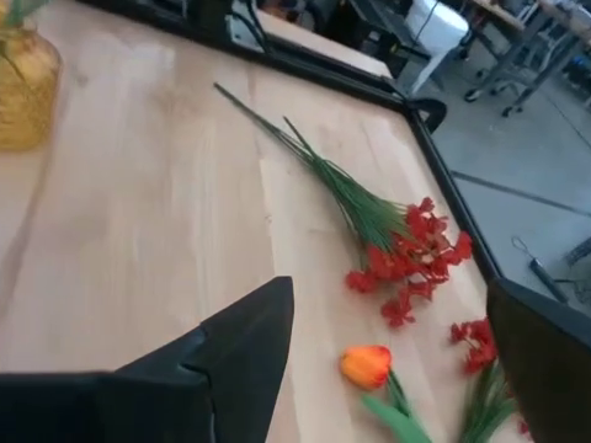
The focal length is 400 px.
Query: In a left-right flipped copy of this picture, which side would the yellow vase @ [8, 59] be on relative to the orange tulip @ [366, 361], right or left?
Result: right
Query: With pixel rows counted downward from the top edge, which has the larger row number, the orange tulip @ [366, 361] or the yellow vase @ [8, 59]?
Result: the orange tulip
Query: To crop away whatever lies beyond the orange tulip @ [366, 361], on the side opposite the yellow vase @ [8, 59], which edge of the image would you trim, left or right?
Result: right
Query: Measuring in pixels up from the bottom edge of the photo, is the orange tulip @ [366, 361] at a greater height than the yellow vase @ [8, 59]?
Result: no
